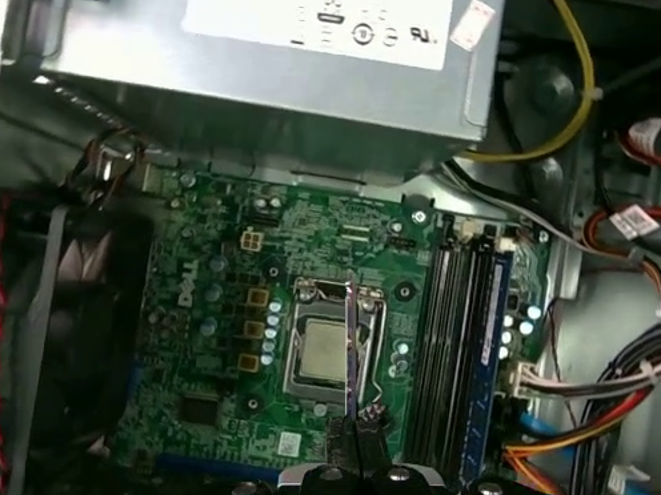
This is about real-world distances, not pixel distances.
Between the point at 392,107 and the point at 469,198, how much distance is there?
0.166 m

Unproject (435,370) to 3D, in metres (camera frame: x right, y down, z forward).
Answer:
(0.058, 0.069, 0.297)

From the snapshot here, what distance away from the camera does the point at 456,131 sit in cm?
15.9

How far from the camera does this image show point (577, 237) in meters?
0.291

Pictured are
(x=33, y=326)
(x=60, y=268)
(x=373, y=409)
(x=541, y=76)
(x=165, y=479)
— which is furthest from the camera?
(x=541, y=76)

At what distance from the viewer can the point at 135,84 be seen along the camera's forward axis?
0.155 metres

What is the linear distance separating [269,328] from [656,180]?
0.798 ft

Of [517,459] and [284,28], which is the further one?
[517,459]

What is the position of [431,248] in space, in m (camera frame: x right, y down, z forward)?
(0.057, 0.000, 0.302)

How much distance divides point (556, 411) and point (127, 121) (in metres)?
0.284

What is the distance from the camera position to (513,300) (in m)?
0.300

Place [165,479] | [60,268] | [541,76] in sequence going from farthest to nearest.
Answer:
[541,76] → [165,479] → [60,268]

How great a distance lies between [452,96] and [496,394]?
0.196 m

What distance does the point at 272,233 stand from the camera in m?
0.298

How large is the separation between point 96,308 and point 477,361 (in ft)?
0.646

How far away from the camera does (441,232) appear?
301 mm

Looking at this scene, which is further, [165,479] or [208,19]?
[165,479]

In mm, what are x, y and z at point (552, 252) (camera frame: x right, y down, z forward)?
(132, 3, 316)

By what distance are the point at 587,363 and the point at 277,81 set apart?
27.0cm

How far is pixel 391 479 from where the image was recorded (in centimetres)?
11.9

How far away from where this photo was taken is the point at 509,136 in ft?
1.025

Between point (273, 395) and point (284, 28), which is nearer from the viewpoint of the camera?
point (284, 28)

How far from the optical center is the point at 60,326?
0.175m
